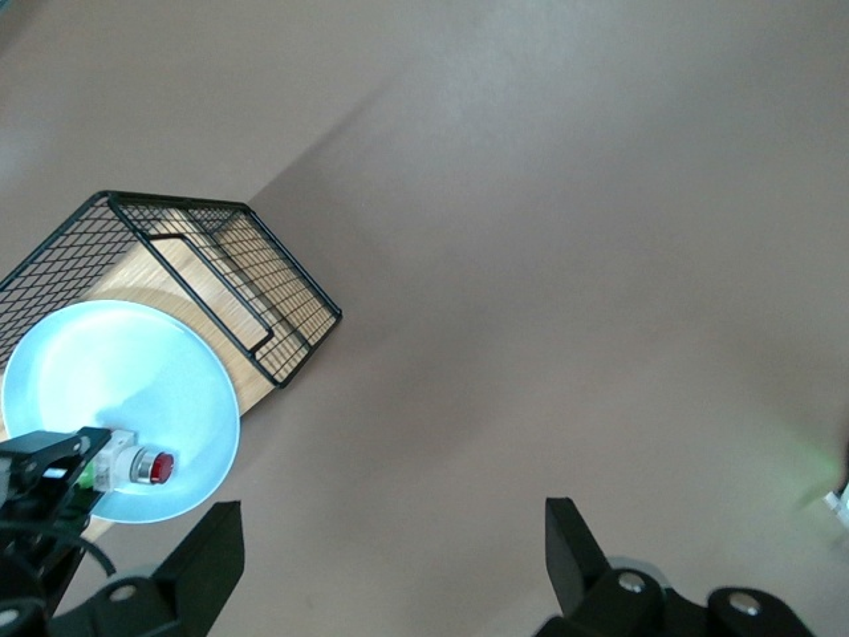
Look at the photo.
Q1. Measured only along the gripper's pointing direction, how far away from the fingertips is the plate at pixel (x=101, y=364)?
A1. 23.7 cm

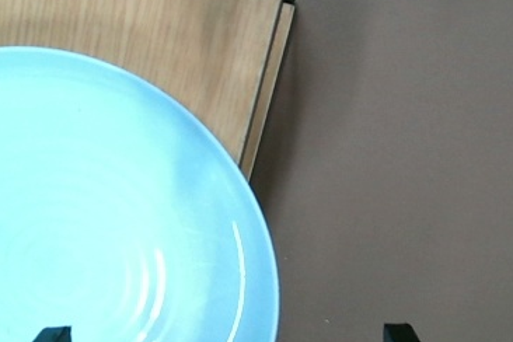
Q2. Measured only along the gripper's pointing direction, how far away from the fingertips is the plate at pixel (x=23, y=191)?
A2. 5.1 cm

